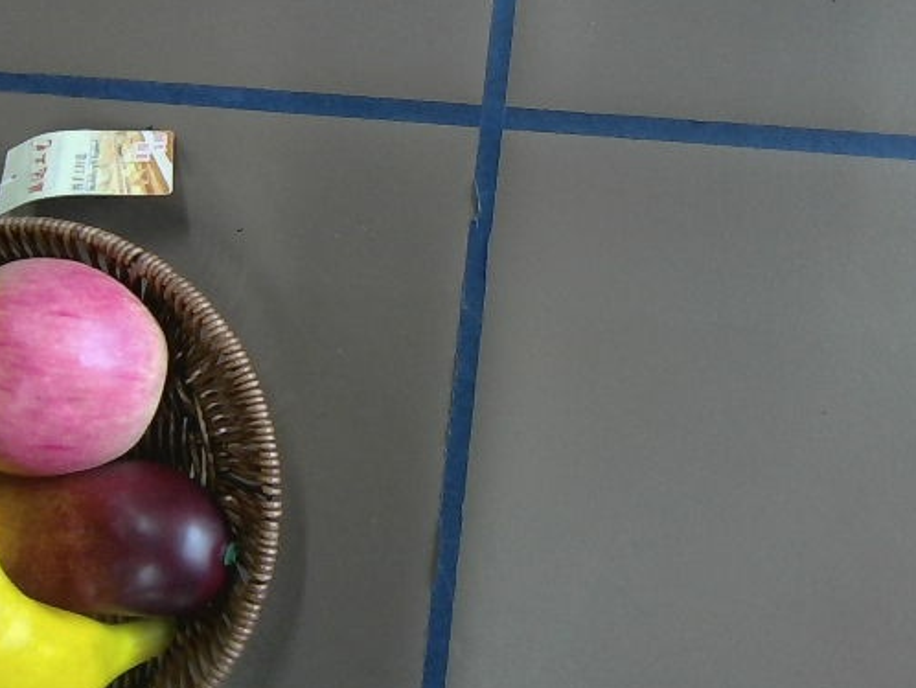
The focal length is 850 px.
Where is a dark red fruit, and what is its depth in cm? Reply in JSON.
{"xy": [125, 534], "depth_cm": 32.0}
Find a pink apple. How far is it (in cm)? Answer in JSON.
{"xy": [57, 366], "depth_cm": 30.7}
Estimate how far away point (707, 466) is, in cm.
36.1
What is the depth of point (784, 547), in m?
0.356
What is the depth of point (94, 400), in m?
0.314
